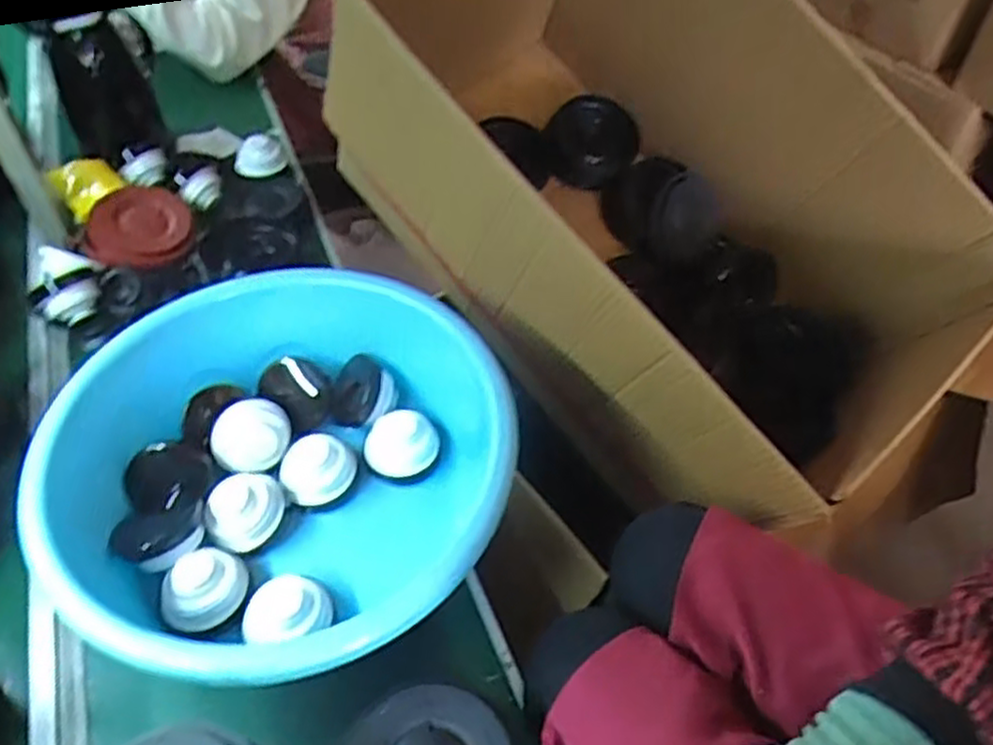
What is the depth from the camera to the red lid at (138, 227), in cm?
81.4
